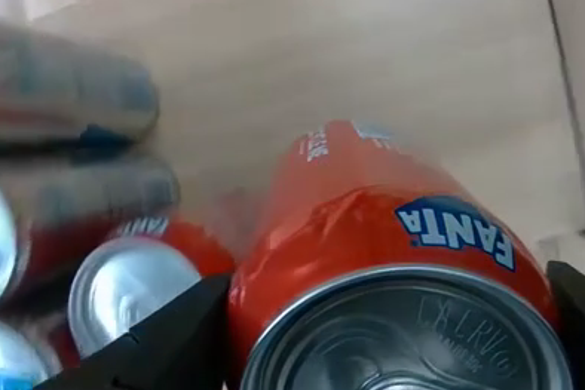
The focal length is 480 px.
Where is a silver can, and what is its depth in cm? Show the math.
Location: (407, 378)
Opposite edges: (245, 369), (567, 369)
Size in pixels = 567 − 245 = 322 px
True size ≈ 4.6 cm
Depth = focal length × true size / size in pixels = 480 × 4.6 / 322 = 6.9 cm
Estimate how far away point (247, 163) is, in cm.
27.9
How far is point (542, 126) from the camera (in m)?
0.248
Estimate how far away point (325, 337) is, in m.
0.073
